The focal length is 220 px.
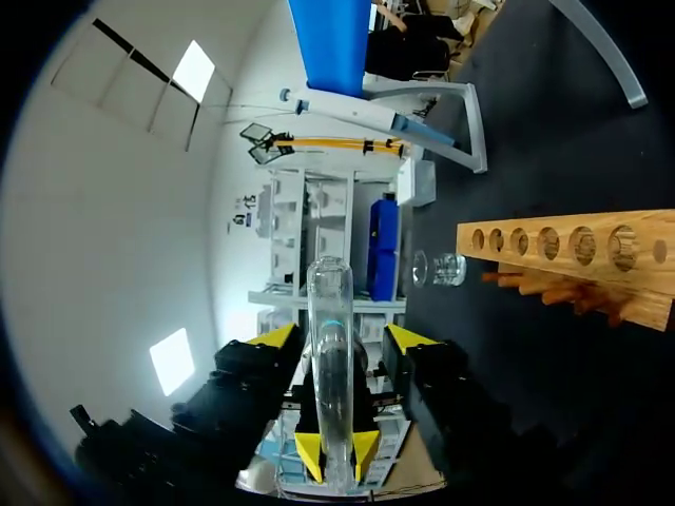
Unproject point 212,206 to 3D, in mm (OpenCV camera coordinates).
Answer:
(-1580, -490, 2363)

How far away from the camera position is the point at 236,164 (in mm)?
2330

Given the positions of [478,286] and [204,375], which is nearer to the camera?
[478,286]

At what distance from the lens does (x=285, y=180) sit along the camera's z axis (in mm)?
1830

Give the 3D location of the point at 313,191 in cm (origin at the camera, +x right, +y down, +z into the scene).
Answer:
(-22.1, -43.1, 170.6)

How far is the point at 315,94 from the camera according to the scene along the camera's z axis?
218 mm

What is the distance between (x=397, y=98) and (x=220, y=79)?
2276 mm

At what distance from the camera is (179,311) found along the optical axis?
1856 millimetres

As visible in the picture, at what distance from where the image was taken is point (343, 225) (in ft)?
6.241

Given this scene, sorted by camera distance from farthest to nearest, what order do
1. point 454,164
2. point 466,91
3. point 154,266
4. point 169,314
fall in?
point 169,314 → point 154,266 → point 454,164 → point 466,91

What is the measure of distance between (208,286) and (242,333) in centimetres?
73.6

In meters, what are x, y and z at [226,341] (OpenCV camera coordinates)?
(-1.532, 1.256, 2.471)

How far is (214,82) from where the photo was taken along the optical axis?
1.847 meters

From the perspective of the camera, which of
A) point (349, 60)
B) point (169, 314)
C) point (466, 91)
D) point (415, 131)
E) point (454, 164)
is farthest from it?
point (169, 314)

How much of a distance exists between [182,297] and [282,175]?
5.557 ft

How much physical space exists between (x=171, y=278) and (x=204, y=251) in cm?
64.8

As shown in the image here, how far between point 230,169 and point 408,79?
2.159m

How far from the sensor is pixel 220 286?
2.419 metres

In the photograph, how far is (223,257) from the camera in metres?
2.397

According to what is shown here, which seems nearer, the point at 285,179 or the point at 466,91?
the point at 466,91

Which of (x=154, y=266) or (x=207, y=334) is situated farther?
(x=207, y=334)

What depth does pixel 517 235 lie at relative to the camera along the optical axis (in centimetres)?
13.3

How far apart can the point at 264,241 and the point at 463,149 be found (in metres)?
2.310
